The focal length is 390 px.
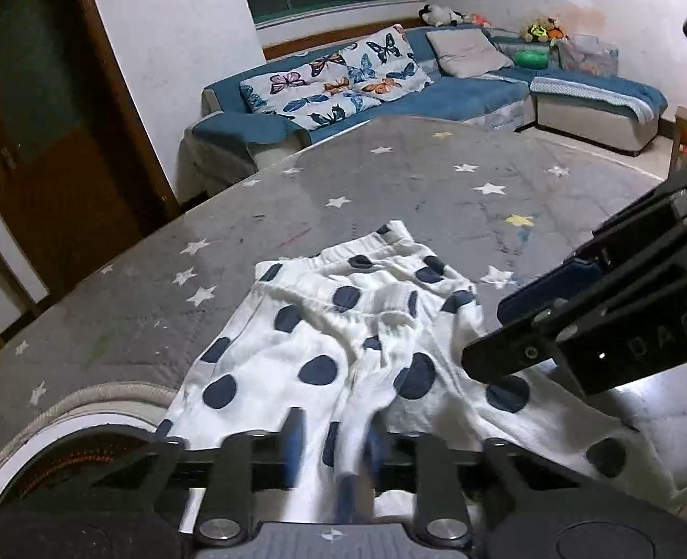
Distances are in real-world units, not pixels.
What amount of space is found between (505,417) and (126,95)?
2071 millimetres

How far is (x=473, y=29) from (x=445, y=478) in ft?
10.624

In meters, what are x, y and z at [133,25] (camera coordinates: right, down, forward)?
(-1.008, -1.294, 1.423)

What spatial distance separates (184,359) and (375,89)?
2.118 meters

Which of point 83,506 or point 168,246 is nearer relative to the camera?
point 83,506

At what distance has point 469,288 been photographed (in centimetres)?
21.7

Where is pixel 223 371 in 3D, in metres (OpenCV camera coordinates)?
(-0.059, 0.045, 0.183)

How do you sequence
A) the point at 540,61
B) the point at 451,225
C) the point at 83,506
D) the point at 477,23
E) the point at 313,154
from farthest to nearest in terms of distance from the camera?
the point at 477,23
the point at 540,61
the point at 313,154
the point at 451,225
the point at 83,506

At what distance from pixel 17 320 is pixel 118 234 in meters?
0.792

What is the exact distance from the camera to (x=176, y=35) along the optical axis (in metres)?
1.590

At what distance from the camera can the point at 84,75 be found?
152.9cm

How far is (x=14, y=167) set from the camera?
1.474m

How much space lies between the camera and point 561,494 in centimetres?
6.1

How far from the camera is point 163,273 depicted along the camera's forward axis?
341 mm

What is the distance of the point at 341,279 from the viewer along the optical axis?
0.780 ft

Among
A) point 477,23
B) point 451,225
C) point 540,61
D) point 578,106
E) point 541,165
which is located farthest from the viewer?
point 477,23

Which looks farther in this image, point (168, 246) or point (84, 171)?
point (84, 171)

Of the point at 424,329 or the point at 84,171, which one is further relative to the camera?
the point at 84,171

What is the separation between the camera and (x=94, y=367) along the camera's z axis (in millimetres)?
258

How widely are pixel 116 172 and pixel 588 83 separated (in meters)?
2.840

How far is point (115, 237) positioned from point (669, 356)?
7.940 ft

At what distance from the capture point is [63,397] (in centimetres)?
23.9

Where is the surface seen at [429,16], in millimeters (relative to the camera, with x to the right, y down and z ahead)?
(671, -2066, 2489)
